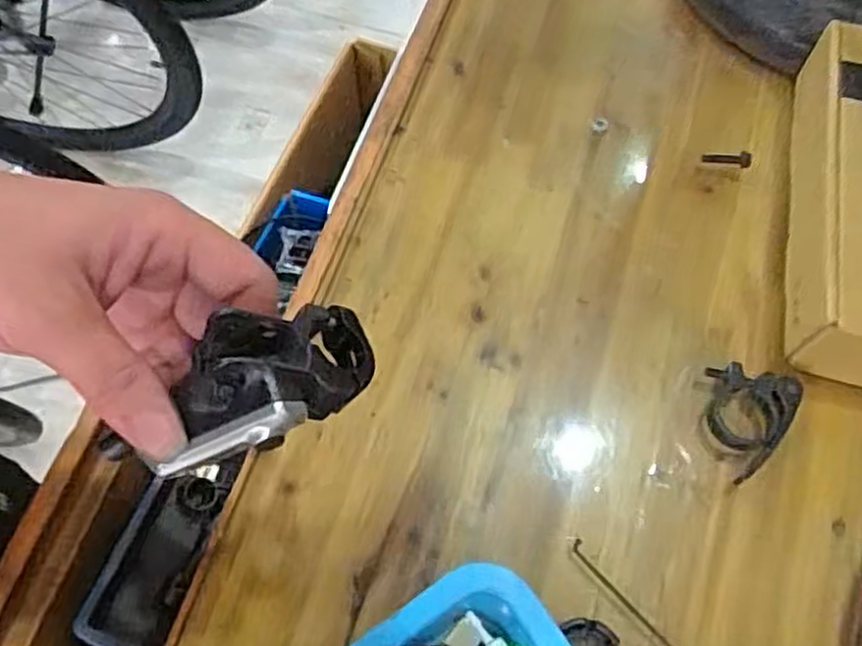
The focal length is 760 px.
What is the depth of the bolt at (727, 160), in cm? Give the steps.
Endpoints: (701, 160), (751, 160)
Actual size ≈ 3.4 cm
Apparent size = 751 − 701 = 50 px
Depth = focal length × actual size / apparent size = 760 × 3.4 / 50 = 51.7 cm
